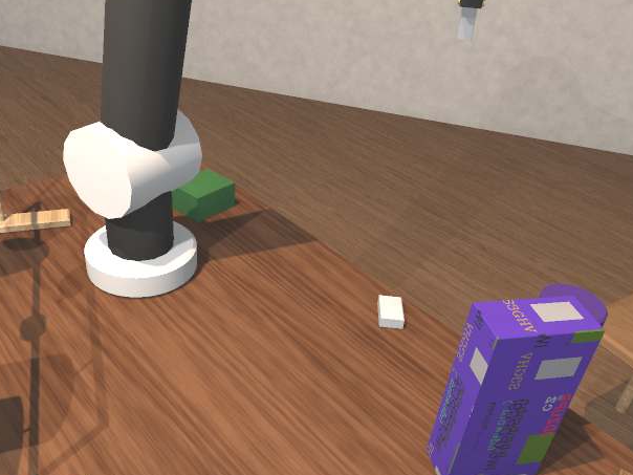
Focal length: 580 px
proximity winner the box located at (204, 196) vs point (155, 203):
point (155, 203)
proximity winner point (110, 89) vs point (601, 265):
point (110, 89)
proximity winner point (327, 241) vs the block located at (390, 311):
the block located at (390, 311)
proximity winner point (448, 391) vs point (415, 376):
point (448, 391)
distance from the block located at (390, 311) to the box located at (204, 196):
30.7 cm
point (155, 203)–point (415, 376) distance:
33.3 cm
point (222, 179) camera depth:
83.6 cm
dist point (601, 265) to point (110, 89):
214.7 cm
